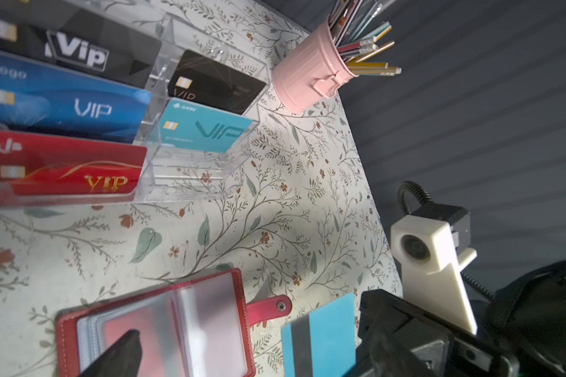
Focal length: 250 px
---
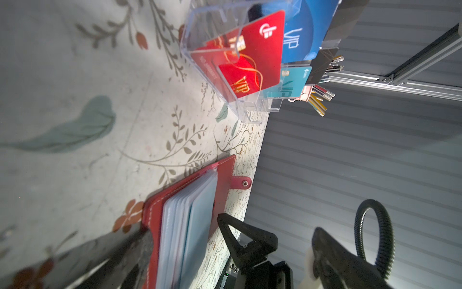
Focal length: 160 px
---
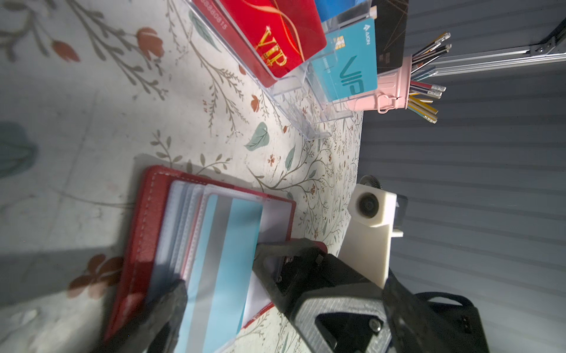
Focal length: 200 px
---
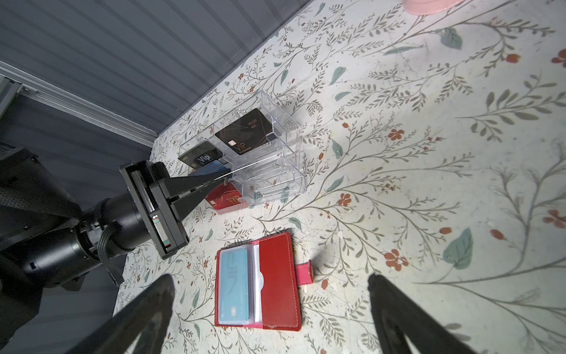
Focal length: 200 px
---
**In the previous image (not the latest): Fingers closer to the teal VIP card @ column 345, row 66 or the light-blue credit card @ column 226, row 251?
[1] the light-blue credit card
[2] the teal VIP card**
[1] the light-blue credit card

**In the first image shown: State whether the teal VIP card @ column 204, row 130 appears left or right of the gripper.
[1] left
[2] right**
[1] left

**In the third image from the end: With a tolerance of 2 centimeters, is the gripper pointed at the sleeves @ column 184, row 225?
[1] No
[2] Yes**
[1] No

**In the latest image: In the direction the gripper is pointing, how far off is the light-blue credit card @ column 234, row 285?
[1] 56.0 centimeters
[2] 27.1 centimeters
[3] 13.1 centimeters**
[3] 13.1 centimeters

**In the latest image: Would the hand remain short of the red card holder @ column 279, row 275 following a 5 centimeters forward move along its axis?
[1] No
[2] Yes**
[2] Yes

